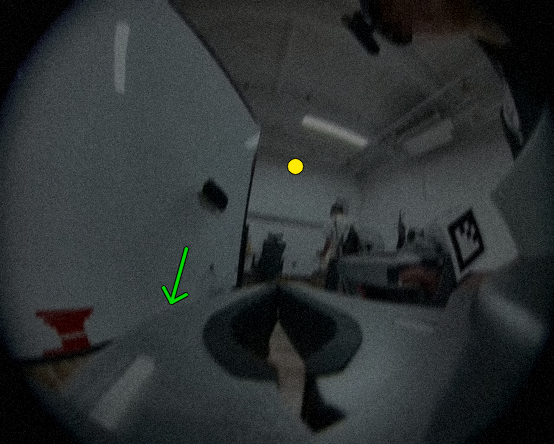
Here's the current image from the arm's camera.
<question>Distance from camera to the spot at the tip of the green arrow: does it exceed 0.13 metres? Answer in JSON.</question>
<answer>{"result": true}</answer>
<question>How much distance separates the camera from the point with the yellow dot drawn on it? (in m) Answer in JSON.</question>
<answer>{"result_m": 3.15}</answer>
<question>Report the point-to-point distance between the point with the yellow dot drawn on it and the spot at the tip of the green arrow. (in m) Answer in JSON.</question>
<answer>{"result_m": 3.39}</answer>
